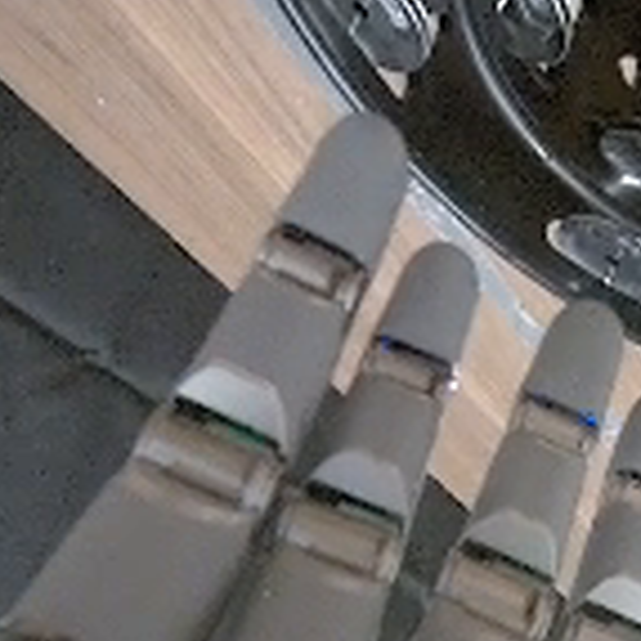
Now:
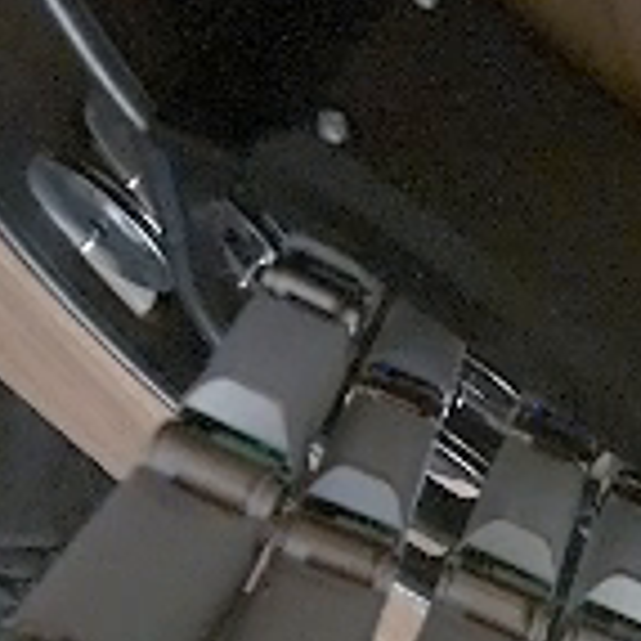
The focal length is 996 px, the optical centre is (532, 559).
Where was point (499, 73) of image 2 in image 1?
out of view
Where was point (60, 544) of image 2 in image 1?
hidden
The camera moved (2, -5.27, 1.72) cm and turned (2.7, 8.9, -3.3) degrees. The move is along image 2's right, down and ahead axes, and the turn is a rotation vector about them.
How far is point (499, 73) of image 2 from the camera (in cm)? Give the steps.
In image 1: out of view, so can't triangulate
Depth by eye ≈ 13.6 cm
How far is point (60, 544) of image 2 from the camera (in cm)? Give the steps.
In image 1: hidden, so can't triangulate
Depth by eye ≈ 61.9 cm
